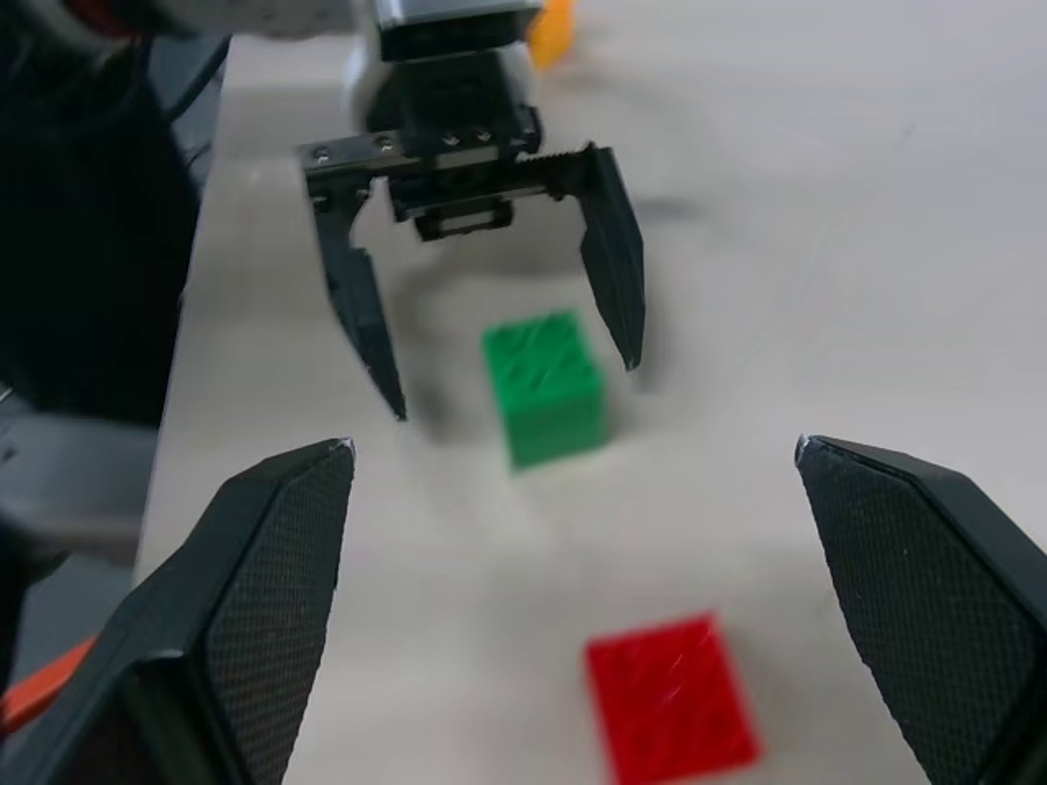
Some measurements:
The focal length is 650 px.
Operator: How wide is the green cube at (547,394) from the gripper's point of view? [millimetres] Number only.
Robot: 31
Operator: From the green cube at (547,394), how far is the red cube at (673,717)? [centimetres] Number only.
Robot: 8.7
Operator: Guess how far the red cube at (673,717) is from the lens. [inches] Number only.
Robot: 5.4
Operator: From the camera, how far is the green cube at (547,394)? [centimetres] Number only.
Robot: 18.5
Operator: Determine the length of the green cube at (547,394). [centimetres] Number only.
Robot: 4.4
